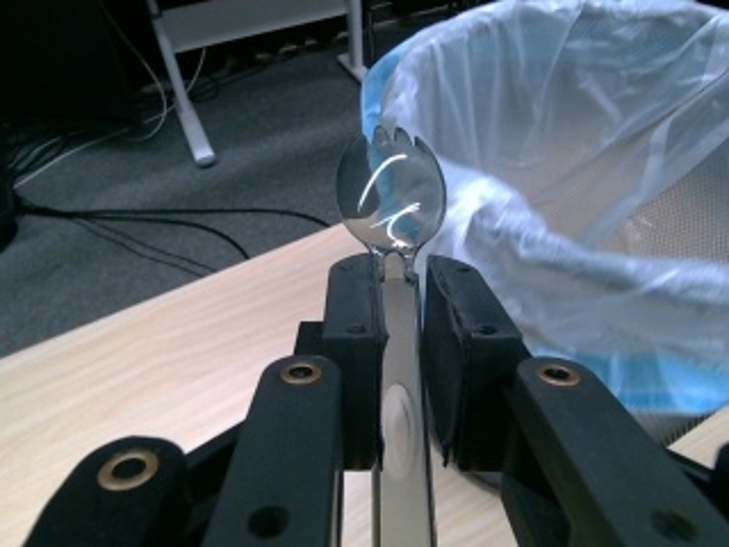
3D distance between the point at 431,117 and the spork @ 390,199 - 17 cm
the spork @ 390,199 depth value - 13 cm
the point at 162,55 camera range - 176 cm
